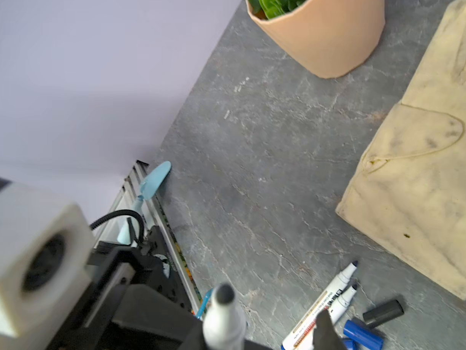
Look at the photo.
- Suppose a grasp at the current spot misses the black cap near (389, 311). Seen from the camera, which side of the black cap near (389, 311) did the empty grasp land on, right or left?
A) left B) right
- A) left
- If you convert top-origin pixel y to y-up coordinates using y' = height - y, which has the larger y', the potted plant or the black cap near (389, 311)?
A) the black cap B) the potted plant
- B) the potted plant
- If you spun the picture half a turn, which of the potted plant or the black cap near (389, 311) would sit higher in the frame?
A) the black cap B) the potted plant
- A) the black cap
- Is the claim 'the potted plant is not on the right side of the photo' correct?
A) no B) yes
- A) no
